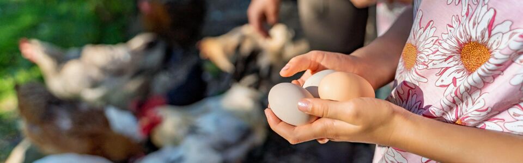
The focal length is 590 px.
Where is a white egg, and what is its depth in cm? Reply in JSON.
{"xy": [289, 103], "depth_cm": 60.0}
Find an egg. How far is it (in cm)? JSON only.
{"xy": [344, 87], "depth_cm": 58.9}
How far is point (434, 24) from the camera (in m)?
0.579
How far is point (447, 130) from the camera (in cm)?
52.5
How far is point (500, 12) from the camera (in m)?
0.513
